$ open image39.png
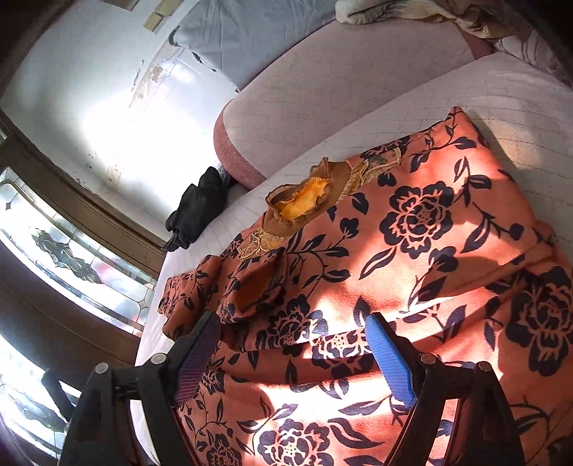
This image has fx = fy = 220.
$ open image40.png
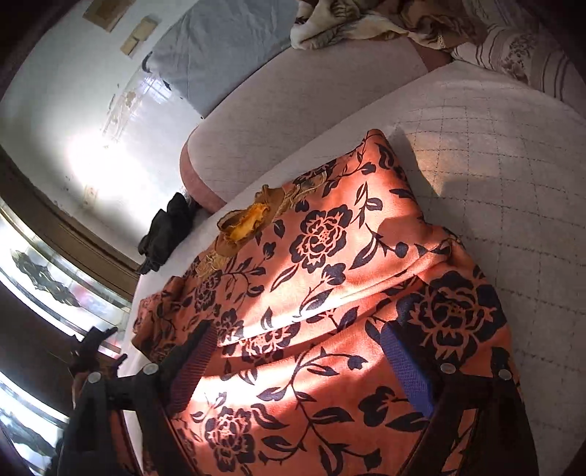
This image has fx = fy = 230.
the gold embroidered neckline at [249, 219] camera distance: 14.3 in
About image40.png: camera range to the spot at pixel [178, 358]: 3.0 in
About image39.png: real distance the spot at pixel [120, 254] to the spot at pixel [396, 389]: 52.6 in
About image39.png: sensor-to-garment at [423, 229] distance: 6.1 in
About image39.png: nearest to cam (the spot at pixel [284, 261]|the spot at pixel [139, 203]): the spot at pixel [284, 261]
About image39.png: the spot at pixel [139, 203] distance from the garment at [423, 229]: 54.9 in
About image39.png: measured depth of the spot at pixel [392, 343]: 3.3 in
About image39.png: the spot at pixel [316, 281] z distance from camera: 7.9 in
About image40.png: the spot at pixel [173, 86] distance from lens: 18.3 in
